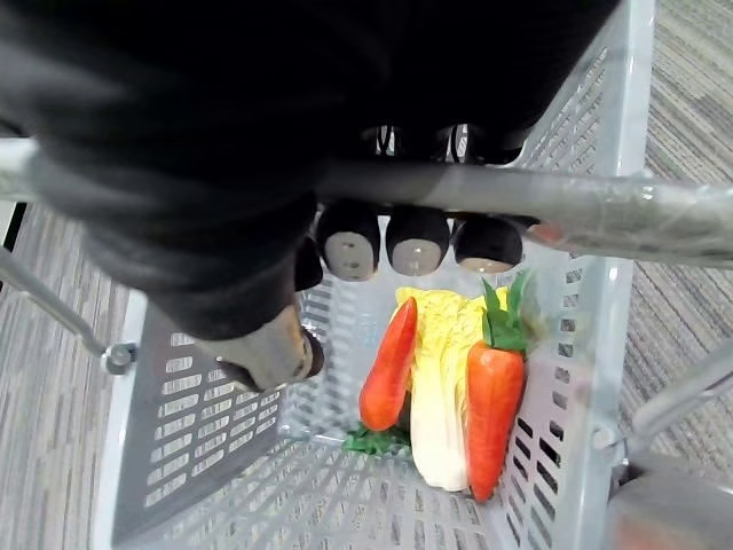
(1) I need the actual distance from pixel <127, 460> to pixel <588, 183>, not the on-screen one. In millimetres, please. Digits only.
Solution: 237
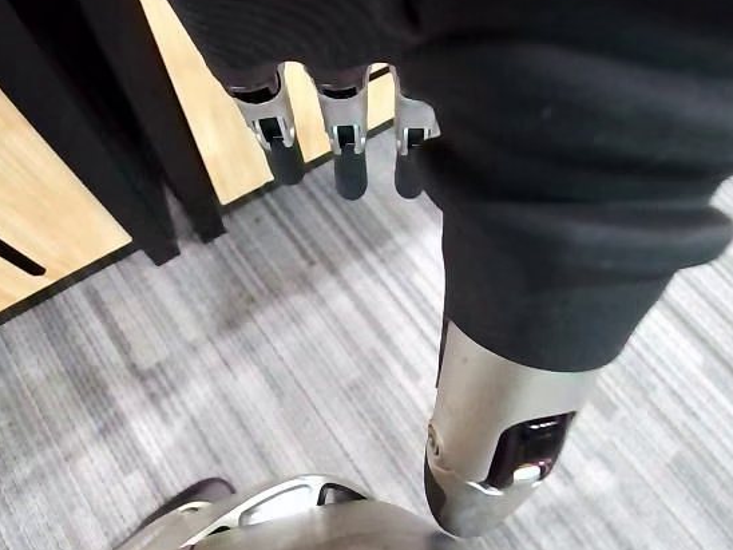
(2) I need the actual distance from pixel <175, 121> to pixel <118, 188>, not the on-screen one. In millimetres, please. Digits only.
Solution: 113
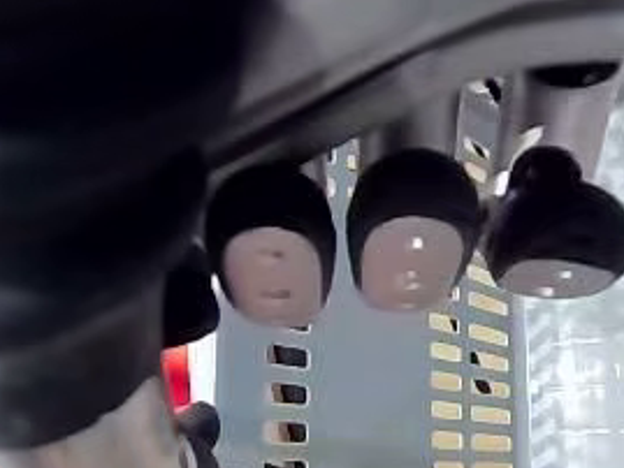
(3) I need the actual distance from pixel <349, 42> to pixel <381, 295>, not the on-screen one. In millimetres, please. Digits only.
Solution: 46
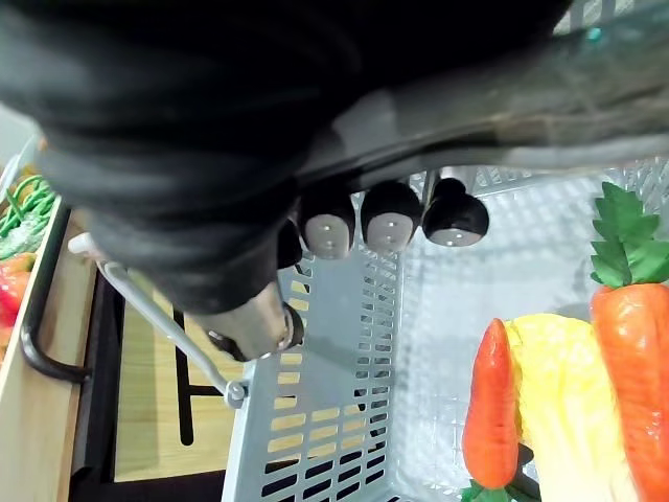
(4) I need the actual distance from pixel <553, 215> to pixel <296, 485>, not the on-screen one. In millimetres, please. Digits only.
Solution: 291
